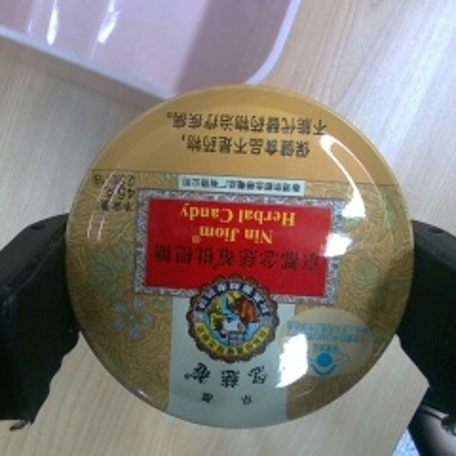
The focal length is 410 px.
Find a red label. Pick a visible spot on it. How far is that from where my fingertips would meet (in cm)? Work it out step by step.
Where the fingertips would meet: pixel (227, 255), depth ≈ 11.4 cm
Red label: pixel (213, 238), depth ≈ 8.1 cm
Ahead = object depth − fingertip depth = 8.1 − 11.4 = -3.3 cm
Right of the fingertips ≈ -0.5 cm
Down from the fingertips ≈ -0.5 cm
Distance = √(ahead² + right² + down²) = √((-3.3)² + (-0.5)² + (-0.5)²) = 3.4 cm
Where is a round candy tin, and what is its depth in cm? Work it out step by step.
Location: (240, 236)
Opposite edges: (67, 256), (411, 256)
Size in the image = 411 − 67 = 344 px
Real size ≈ 6.9 cm
Distance = focal length × real size / size in the image = 410 × 6.9 / 344 = 8.2 cm
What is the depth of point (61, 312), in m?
0.084
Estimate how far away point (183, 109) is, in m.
0.080
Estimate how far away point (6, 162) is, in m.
0.265
